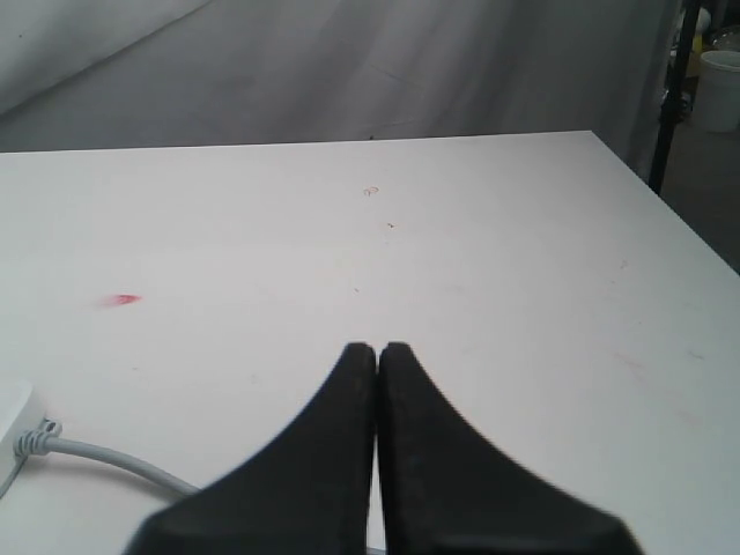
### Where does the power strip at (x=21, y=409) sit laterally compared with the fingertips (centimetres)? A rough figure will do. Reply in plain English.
Lining my fingers up with the power strip at (x=21, y=409) takes a sideways move of 18 centimetres left.

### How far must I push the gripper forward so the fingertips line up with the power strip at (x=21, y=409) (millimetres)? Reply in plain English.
The approach depth from the fingertips to the power strip at (x=21, y=409) is about 155 millimetres.

